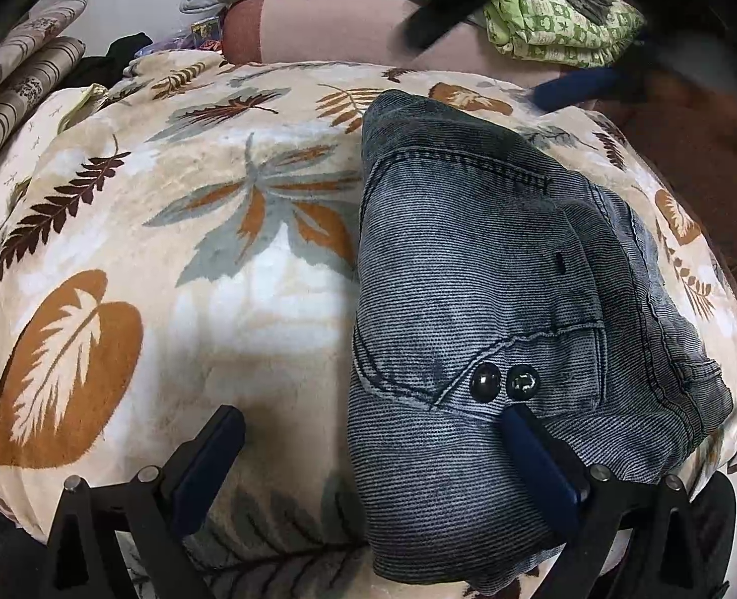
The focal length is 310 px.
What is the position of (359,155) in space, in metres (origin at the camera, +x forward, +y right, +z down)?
(0.214, -0.007, -0.108)

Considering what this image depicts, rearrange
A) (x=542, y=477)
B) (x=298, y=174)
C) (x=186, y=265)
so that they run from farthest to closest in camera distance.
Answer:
(x=298, y=174) → (x=186, y=265) → (x=542, y=477)

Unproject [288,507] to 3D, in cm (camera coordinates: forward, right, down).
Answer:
(9.0, -2.9, 7.4)

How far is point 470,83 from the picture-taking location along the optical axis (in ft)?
1.313

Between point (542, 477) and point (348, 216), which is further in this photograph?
point (348, 216)

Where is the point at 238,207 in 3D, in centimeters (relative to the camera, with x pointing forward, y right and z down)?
(16.9, -7.8, -5.6)

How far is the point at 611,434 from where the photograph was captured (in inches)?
3.31

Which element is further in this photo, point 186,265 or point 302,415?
point 186,265

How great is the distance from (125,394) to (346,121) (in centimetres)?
26.8

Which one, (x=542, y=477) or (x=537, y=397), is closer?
(x=542, y=477)

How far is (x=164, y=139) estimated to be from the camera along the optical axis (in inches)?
8.72

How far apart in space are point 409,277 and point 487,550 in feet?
0.297

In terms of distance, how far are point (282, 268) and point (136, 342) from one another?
81 mm

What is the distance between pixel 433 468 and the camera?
0.077 metres

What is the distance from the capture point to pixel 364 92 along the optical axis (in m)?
0.305

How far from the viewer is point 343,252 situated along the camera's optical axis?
15.5 cm

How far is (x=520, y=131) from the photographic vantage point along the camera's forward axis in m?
0.296

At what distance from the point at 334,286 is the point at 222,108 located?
0.277 meters

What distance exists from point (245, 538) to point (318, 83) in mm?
431

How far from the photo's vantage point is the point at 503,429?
8.8 cm

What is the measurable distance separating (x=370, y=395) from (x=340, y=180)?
148mm

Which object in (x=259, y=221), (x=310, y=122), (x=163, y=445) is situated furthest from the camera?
(x=310, y=122)

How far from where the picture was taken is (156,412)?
99mm
